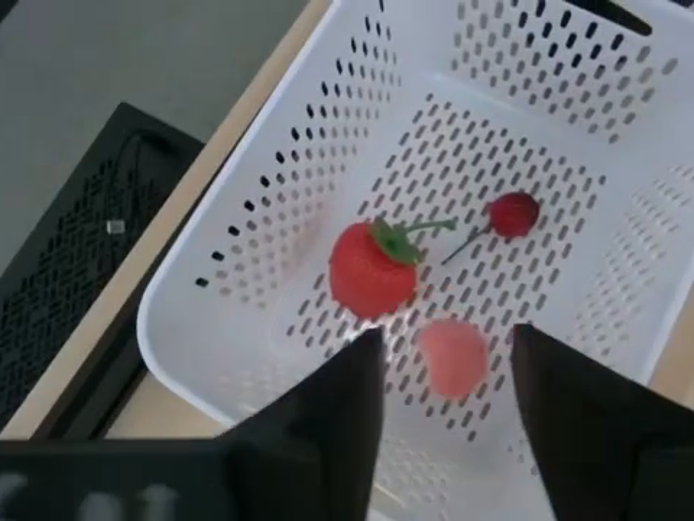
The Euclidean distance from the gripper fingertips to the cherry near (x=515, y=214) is 129 millimeters.
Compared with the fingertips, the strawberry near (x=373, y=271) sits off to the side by 23 millimeters left.
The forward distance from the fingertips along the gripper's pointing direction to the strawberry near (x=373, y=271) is 89 millimeters.
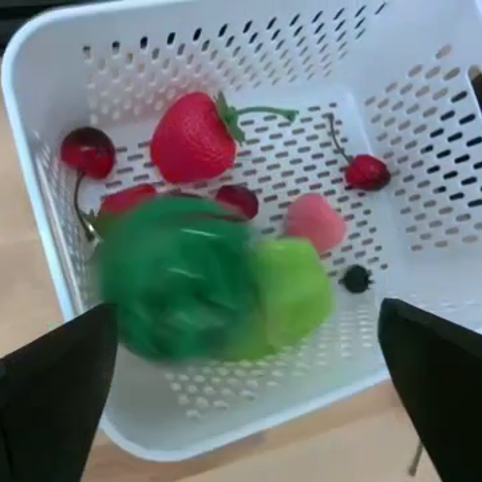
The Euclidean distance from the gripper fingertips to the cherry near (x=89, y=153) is 133 millimeters.
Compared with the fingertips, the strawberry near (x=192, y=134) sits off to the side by 17 millimeters left.
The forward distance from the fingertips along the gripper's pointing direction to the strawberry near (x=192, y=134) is 110 millimeters.
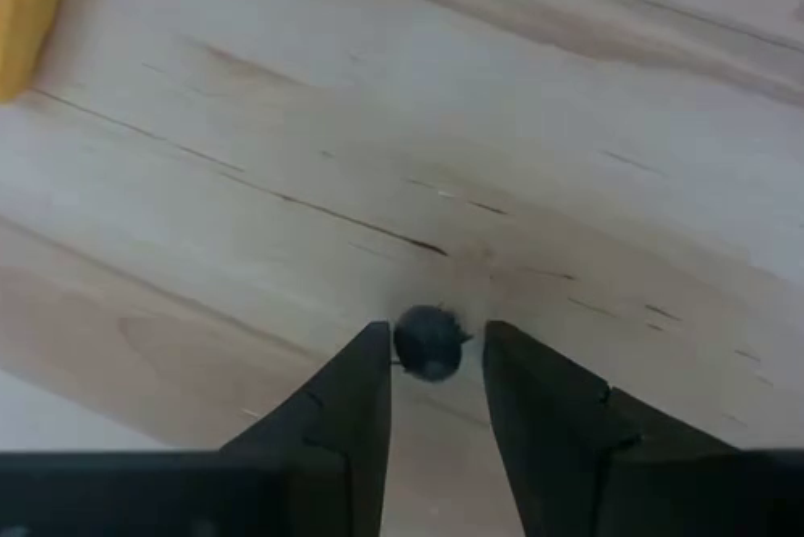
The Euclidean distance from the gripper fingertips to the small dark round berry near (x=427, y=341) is 8 millimeters.
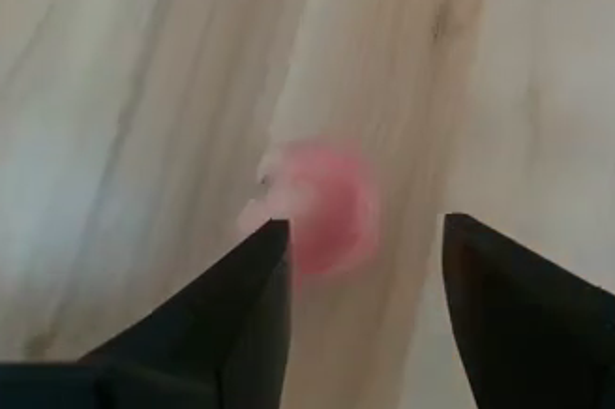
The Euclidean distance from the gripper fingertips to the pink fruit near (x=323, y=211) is 33 millimeters.
